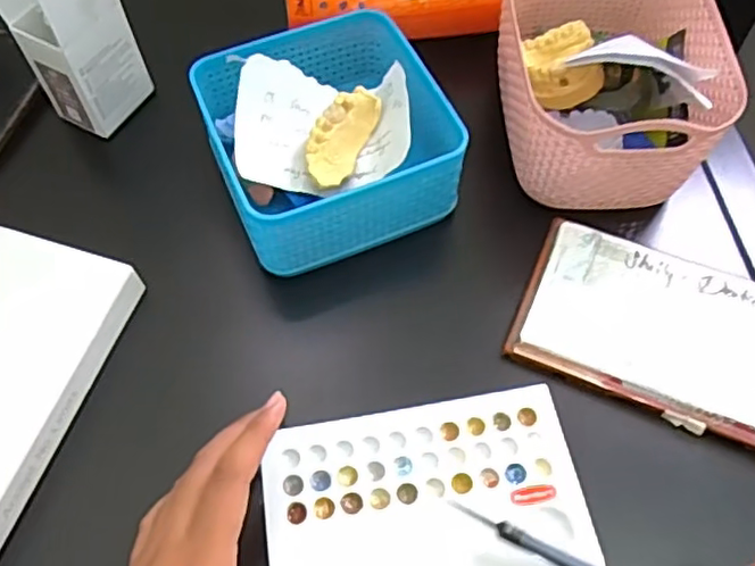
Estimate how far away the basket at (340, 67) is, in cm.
41.6
